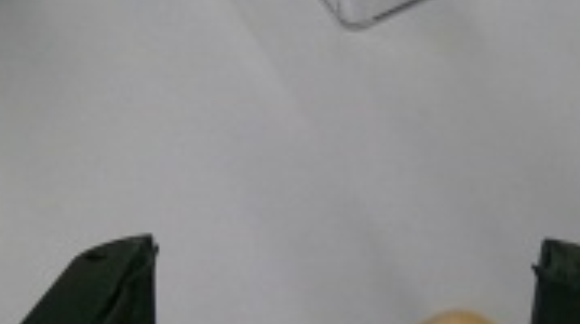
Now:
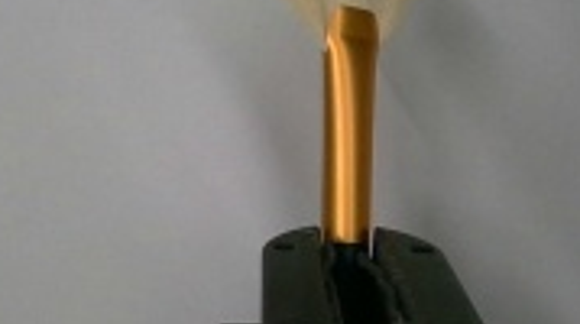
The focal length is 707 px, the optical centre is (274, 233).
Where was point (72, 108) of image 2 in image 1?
out of view
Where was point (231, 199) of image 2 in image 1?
out of view
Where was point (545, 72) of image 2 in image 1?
out of view
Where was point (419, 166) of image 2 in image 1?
out of view
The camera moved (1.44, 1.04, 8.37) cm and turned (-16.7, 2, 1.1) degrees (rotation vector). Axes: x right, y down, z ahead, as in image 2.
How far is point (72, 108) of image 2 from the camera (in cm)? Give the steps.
Match in image 1: out of view, so can't triangulate
Depth ≈ 13.9 cm
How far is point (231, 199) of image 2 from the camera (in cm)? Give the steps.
Match in image 1: out of view, so can't triangulate
Depth ≈ 13.2 cm
